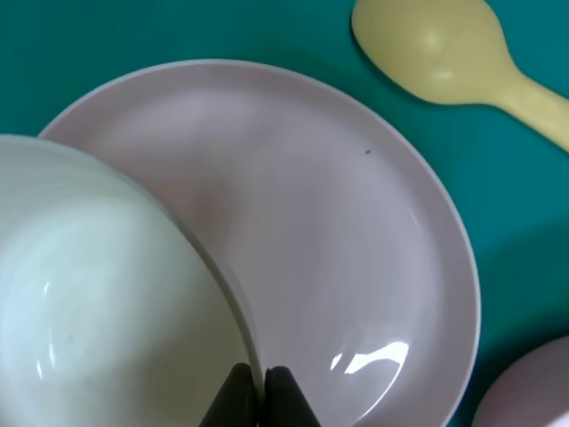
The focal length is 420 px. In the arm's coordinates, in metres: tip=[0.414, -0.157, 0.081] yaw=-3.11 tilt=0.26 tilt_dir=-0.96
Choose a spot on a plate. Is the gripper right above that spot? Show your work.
Plate: at (352, 236)
Spot straight below the gripper: (287, 272)
Gap right in the picture ≈ 0.025 m
Gap up in the picture ≈ 0.016 m
Picture right, in the arm's axes = (cos(yaw), sin(yaw)) = (cos(-3.11), sin(-3.11)) = (-1.000, -0.032)
Picture up, in the arm's axes = (-sin(yaw), cos(yaw)) = (0.032, -1.000)
Move = gap right × picture right + gap up × picture up = 0.025 × (-1.000, -0.032) + 0.016 × (0.032, -1.000) = (-0.024, -0.017) m
New position = tip + move = (0.414, -0.157) + (-0.024, -0.017) = (0.390, -0.174) m
Distance to move = √((-0.024)² + (-0.017)²) = 0.029 m
Lined up (within 0.02 m)? 0.029 ≥ 0.02, so no
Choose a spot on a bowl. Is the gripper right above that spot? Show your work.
Bowl: at (26, 313)
Spot straight below the gripper: (287, 272)
Gap right in the picture ≈ -0.076 m
Gap up in the picture ≈ 0.001 m
Picture right, in the arm's axes = (cos(yaw), sin(yaw)) = (cos(-3.11), sin(-3.11)) = (-1.000, -0.032)
Picture up, in the arm's axes = (-sin(yaw), cos(yaw)) = (0.032, -1.000)
Move = gap right × picture right + gap up × picture up = -0.076 × (-1.000, -0.032) + 0.001 × (0.032, -1.000) = (0.076, 0.001) m
New position = tip + move = (0.414, -0.157) + (0.076, 0.001) = (0.490, -0.156) m
Distance to move = √(0.076² + 0.001²) = 0.076 m
Lined up (within 0.02 m)? 0.076 ≥ 0.02, so no
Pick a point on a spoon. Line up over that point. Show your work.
Spoon: at (496, 77)
Spot straight below the gripper: (287, 272)
Gap right in the picture ≈ 0.067 m
Gap up in the picture ≈ 0.074 m
Picture right, in the arm's axes = (cos(yaw), sin(yaw)) = (cos(-3.11), sin(-3.11)) = (-1.000, -0.032)
Picture up, in the arm's axes = (-sin(yaw), cos(yaw)) = (0.032, -1.000)
Move = gap right × picture right + gap up × picture up = 0.067 × (-1.000, -0.032) + 0.074 × (0.032, -1.000) = (-0.065, -0.076) m
New position = tip + move = (0.414, -0.157) + (-0.065, -0.076) = (0.349, -0.233) m
Distance to move = √((-0.065)² + (-0.076)²) = 0.100 m
Lined up already (within 0.02 m)? 0.100 ≥ 0.02, so no
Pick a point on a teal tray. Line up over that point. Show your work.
Teal tray: at (104, 51)
Spot straight below the gripper: (287, 272)
Gap right in the picture ≈ -0.072 m
Gap up in the picture ≈ 0.085 m
Picture right, in the arm's axes = (cos(yaw), sin(yaw)) = (cos(-3.11), sin(-3.11)) = (-1.000, -0.032)
Picture up, in the arm's axes = (-sin(yaw), cos(yaw)) = (0.032, -1.000)
Move = gap right × picture right + gap up × picture up = -0.072 × (-1.000, -0.032) + 0.085 × (0.032, -1.000) = (0.075, -0.083) m
New position = tip + move = (0.414, -0.157) + (0.075, -0.083) = (0.489, -0.240) m
Distance to move = √(0.075² + (-0.083)²) = 0.112 m
Lined up already (within 0.02 m)? 0.112 ≥ 0.02, so no
